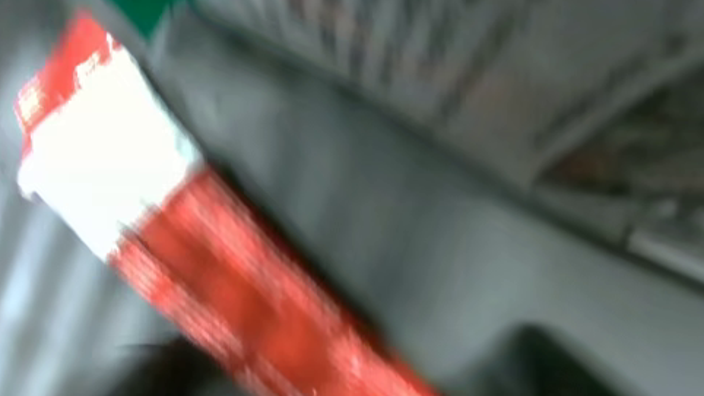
Q1. Give the depth of the spot at pixel (571, 230) relative to the camera. (Unit: cm) Roughly is fine. Write numbers in words.
A1. Nine centimetres

Q2. Q: distance between the spot at pixel (67, 323) and the spot at pixel (193, 263)? (Unit: cm) Roughly is fine. Write numbers in words.
A2. Three centimetres

Q3. The spot at pixel (509, 389) — depth? (Unit: cm) Roughly is fine. Write numbers in words.
A3. Ten centimetres

Q4. What depth does the camera see the spot at pixel (67, 323) at? (Unit: cm) Roughly is fine. Write numbers in words.
A4. Ten centimetres

